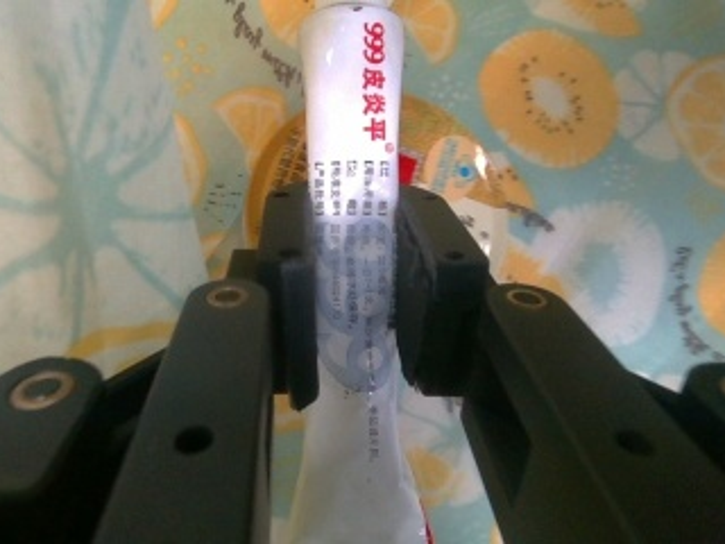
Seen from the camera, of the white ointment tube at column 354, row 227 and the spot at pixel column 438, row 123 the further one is the spot at pixel column 438, row 123.
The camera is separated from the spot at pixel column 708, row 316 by 17 cm.
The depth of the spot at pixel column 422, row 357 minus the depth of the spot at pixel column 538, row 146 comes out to -8 cm.
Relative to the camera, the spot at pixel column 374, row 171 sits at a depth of 9 cm.
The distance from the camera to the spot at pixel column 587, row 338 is 7 cm.
